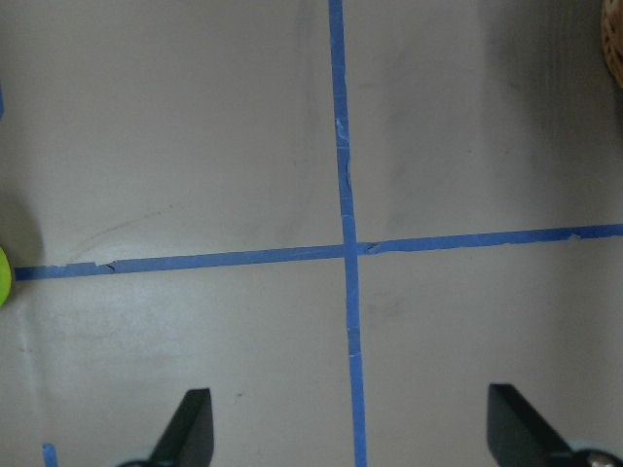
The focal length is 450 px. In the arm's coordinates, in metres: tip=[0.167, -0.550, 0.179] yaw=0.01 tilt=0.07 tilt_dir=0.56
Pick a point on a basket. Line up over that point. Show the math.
Basket: at (608, 18)
Spot straight below the gripper: (317, 294)
Gap right in the image ≈ 0.208 m
Gap up in the image ≈ 0.196 m
Image right, in the arm's axes = (cos(yaw), sin(yaw)) = (cos(0.01), sin(0.01)) = (1.000, 0.010)
Image up, in the arm's axes = (-sin(yaw), cos(yaw)) = (-0.010, 1.000)
Move = gap right · image right + gap up · image up = 0.208 · (1.000, 0.010) + 0.196 · (-0.010, 1.000) = (0.206, 0.198) m
Target = tip + move = (0.167, -0.550) + (0.206, 0.198) = (0.373, -0.352) m
Length of the move = √(0.206² + 0.198²) = 0.286 m
Lined up before the move (within 0.02 m)? 0.286 ≥ 0.02, so no
